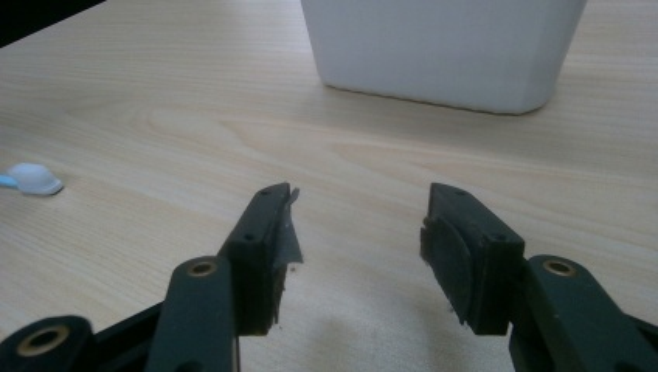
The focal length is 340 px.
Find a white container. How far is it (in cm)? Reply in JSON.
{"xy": [463, 53], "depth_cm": 16.8}
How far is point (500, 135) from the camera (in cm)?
17.3
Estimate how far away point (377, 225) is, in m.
0.15
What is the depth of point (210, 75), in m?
0.29
